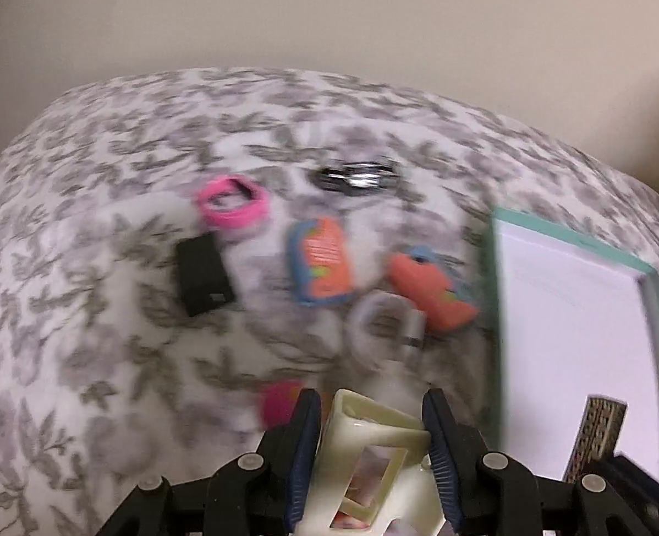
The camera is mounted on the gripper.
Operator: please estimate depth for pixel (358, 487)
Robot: 17 cm.
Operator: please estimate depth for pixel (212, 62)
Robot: 49 cm.
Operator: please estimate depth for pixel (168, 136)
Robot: 37 cm.
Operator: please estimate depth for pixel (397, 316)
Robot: 24 cm.
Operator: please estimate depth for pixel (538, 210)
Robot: 32 cm.
